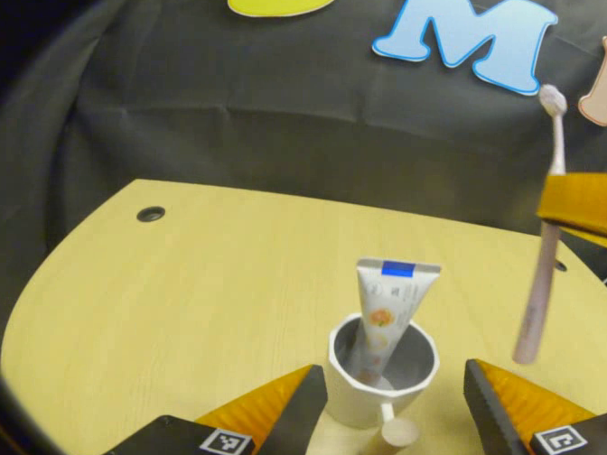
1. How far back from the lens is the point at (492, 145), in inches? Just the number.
20
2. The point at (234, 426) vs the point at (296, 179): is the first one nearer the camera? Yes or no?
yes
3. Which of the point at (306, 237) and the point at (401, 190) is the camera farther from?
point at (401, 190)
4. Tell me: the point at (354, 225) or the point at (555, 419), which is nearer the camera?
point at (555, 419)
